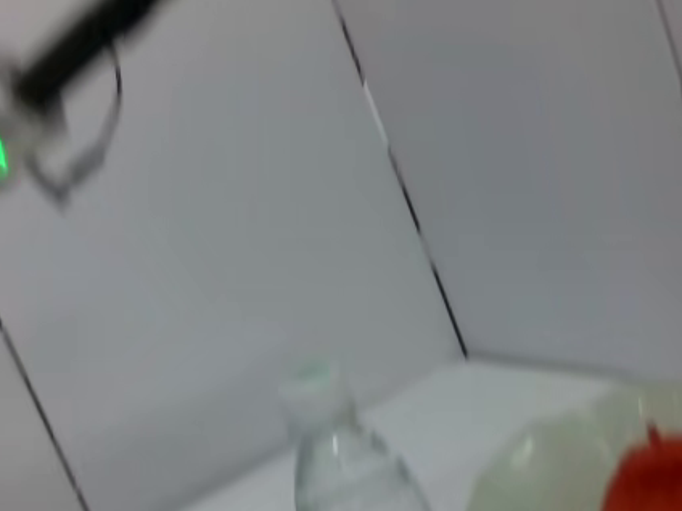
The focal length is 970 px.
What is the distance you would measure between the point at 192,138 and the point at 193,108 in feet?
0.092

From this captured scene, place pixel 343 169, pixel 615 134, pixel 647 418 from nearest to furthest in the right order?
pixel 647 418
pixel 615 134
pixel 343 169

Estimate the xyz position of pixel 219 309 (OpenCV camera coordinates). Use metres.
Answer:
(-0.115, 0.051, 0.919)

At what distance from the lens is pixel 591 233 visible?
2.472 feet

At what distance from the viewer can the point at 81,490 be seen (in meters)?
0.871

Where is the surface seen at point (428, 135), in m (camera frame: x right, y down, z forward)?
(0.081, -0.111, 0.908)

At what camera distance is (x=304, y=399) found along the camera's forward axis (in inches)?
16.22

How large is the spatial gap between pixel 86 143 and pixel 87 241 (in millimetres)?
86

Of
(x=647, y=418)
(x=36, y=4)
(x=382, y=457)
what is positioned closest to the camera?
(x=382, y=457)

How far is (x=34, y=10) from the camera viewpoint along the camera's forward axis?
84.9cm

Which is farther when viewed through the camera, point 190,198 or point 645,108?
point 190,198

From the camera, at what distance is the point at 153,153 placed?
2.925 ft

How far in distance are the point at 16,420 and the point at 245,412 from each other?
207 millimetres

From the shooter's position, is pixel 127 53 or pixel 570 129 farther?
pixel 127 53

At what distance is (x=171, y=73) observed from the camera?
35.31 inches

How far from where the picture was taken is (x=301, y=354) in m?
0.952

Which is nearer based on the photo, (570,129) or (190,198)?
(570,129)

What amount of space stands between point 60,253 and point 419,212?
351 mm

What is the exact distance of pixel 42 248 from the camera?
2.806 feet

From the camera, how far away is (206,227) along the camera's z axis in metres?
0.912

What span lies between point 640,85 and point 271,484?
1.528 feet

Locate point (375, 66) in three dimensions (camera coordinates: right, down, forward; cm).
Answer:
(3.3, -18.1, 94.5)

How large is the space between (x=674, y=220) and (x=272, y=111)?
41.3cm
